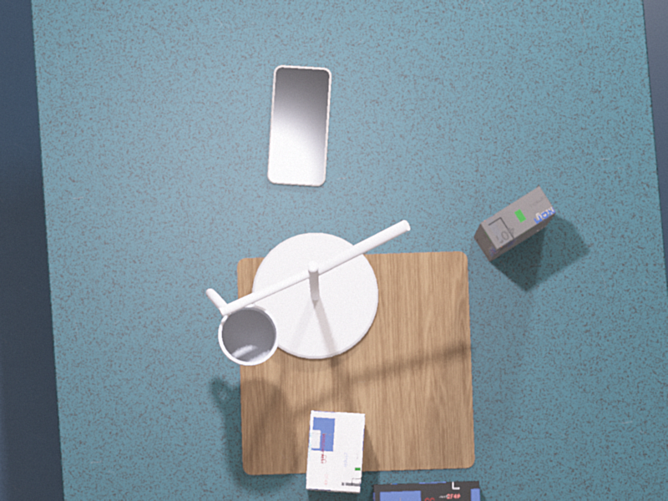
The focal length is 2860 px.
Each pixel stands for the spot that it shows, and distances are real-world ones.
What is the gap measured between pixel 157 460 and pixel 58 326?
21.2 cm

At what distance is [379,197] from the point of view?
3660mm

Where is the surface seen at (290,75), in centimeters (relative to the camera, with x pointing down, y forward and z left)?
(-22.4, 366.6, 5.6)

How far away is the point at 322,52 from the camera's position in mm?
3678

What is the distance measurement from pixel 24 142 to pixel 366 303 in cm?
109.1

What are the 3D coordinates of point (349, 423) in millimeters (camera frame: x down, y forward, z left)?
(211, 3479, -19)

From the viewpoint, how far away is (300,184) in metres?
3.654

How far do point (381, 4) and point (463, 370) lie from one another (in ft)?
1.582

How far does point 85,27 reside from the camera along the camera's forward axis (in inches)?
144.90

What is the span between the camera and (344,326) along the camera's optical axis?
11.902 ft

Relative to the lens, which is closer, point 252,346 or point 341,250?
point 252,346

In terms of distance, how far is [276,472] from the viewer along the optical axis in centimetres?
362.4

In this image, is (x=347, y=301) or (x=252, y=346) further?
(x=347, y=301)

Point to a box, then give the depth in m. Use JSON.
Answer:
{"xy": [514, 224], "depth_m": 3.484}

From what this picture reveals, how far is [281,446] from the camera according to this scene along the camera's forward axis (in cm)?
362.7

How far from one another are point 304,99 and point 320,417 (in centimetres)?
43.6

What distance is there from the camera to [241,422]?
11.910 ft
